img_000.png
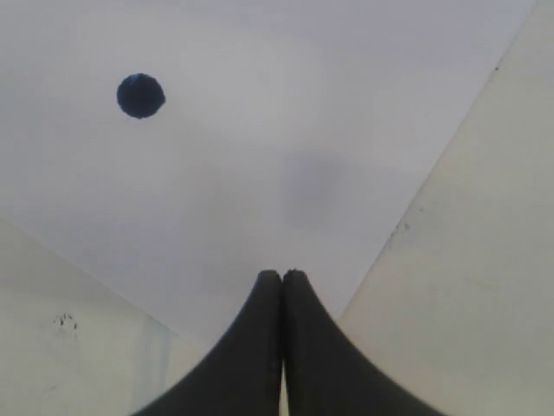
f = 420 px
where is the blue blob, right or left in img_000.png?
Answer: left
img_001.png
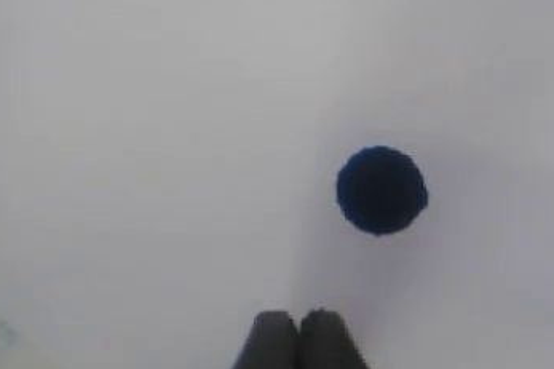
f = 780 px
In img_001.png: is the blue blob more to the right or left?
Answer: right
